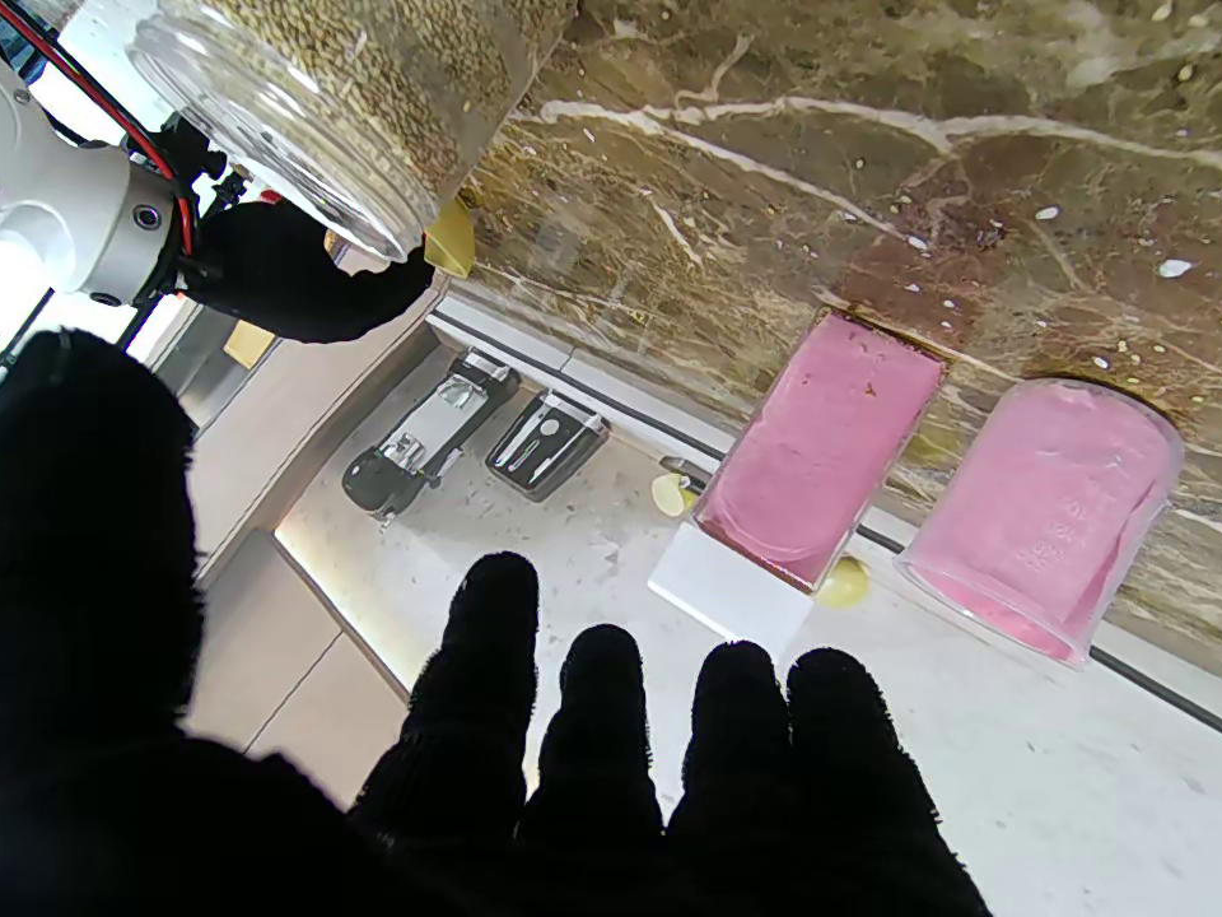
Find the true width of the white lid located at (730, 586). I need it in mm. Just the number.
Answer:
29
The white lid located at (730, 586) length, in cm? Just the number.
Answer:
5.6
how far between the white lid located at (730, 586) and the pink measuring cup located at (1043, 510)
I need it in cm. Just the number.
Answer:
10.3
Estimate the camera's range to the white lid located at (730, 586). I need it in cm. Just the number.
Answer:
26.3
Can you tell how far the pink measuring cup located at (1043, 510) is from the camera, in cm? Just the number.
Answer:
21.4
